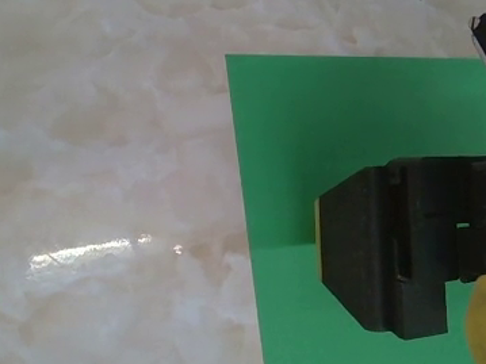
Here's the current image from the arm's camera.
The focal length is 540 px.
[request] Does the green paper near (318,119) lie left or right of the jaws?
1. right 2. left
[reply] 1
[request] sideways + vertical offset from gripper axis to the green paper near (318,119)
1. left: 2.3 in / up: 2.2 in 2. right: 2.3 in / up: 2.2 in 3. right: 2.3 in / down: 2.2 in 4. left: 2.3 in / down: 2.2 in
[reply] 3
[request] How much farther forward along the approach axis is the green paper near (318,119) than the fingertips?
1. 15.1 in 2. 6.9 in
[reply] 2
